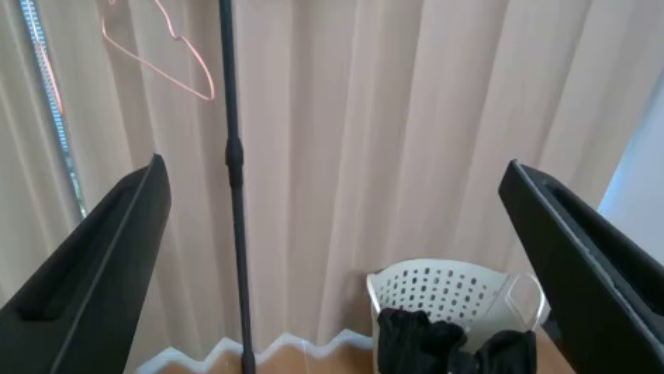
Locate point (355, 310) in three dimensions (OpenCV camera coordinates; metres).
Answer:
(0.073, 0.396, 1.459)

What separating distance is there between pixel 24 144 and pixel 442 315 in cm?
126.2

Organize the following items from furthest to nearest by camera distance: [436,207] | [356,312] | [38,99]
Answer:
[356,312] > [436,207] > [38,99]

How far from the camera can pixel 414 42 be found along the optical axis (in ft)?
3.270

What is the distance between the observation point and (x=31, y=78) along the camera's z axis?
858 mm

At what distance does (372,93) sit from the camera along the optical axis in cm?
106.4

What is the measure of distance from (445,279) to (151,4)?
3.613 feet

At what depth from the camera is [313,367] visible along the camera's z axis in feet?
4.655

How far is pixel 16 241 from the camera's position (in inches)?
41.50

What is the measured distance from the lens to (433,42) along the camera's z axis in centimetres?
100.6

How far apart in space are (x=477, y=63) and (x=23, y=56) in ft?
3.110

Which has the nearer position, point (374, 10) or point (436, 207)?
point (374, 10)

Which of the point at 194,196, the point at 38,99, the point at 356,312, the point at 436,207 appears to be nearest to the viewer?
the point at 38,99

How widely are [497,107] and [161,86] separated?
0.781 meters

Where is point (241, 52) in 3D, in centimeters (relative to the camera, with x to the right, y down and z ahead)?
(-18.5, -27.2, 91.8)

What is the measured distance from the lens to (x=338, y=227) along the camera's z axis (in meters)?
1.219

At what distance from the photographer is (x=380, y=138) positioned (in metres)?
1.137

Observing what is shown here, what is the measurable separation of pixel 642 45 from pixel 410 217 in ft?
2.241

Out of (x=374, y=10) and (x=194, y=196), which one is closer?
(x=374, y=10)

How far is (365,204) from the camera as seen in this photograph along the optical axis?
1246 millimetres

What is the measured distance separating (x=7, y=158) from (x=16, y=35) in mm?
301

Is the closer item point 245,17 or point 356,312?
point 245,17

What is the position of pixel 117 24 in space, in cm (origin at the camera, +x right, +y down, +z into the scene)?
(-41.4, -31.4, 85.6)
